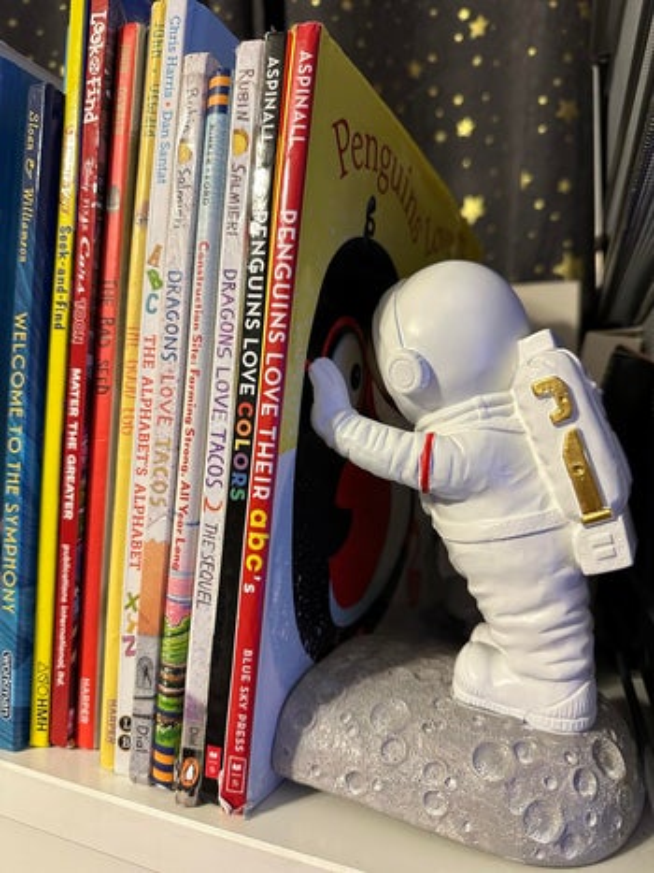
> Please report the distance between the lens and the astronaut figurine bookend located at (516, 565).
About 39.6 cm.
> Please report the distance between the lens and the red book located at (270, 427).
About 39.5 cm.
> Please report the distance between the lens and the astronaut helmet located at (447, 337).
About 39.8 cm.
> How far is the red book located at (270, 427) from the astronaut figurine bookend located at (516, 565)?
About 9.5 cm, straight-line.
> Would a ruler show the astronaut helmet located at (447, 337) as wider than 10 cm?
No.
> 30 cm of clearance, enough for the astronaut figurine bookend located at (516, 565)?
Yes.
